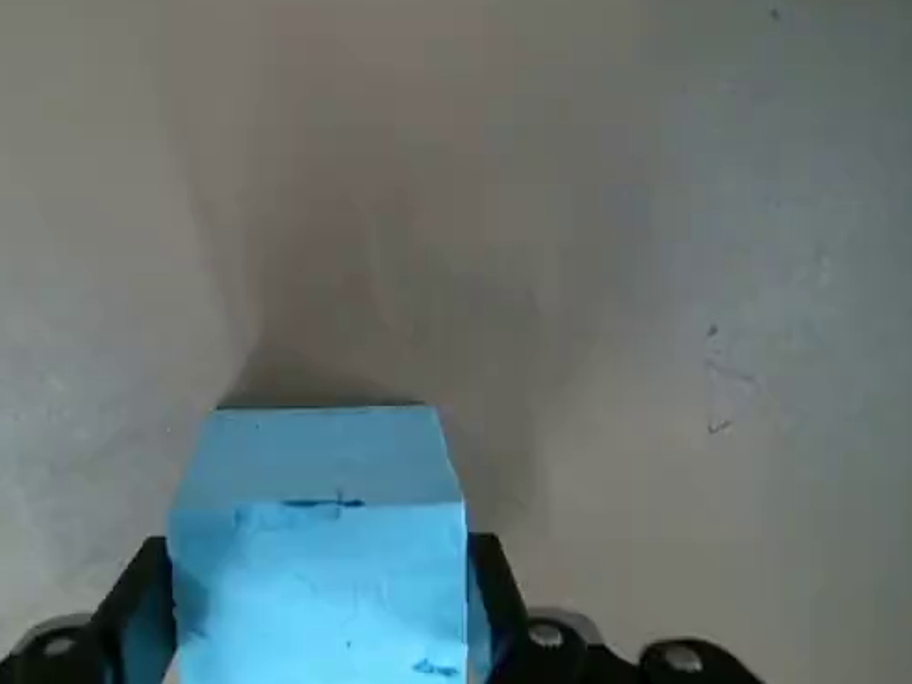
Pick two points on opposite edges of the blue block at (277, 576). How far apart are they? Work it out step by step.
True size ≈ 5.4 cm
Opposite edges: (173, 576), (464, 576)
Size in pixels = 464 - 173 = 291 px
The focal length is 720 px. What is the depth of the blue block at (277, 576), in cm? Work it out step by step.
Depth = focal length × true size / size in pixels = 720 × 5.4 / 291 = 13.4 cm
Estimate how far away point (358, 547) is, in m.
0.133
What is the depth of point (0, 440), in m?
0.190
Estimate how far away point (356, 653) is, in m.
0.134
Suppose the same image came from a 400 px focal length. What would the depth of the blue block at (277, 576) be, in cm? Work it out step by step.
Depth = focal length × true size / size in pixels = 400 × 5.4 / 291 = 7.4 cm
